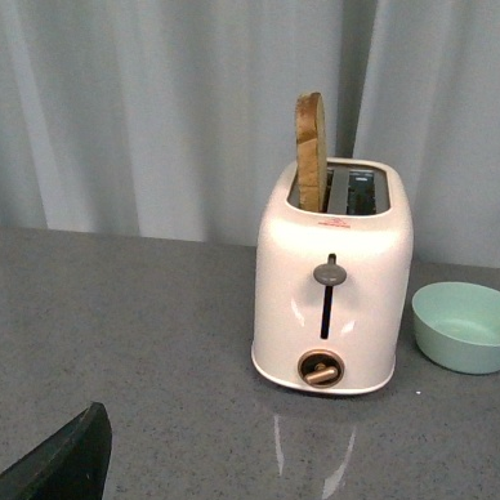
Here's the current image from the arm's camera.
(1) Estimate how far the toaster near (333, 276) sits to the left or right of the gripper tips. Report lengths in centimeters. Tell me briefly.
Solution: Approximately 4.0 cm to the right.
(2) How far ahead of the fingertips, along the approach axis, is the toaster near (333, 276)? Report lengths in centimeters. Tell me briefly.
Solution: Around 25.3 cm forward.
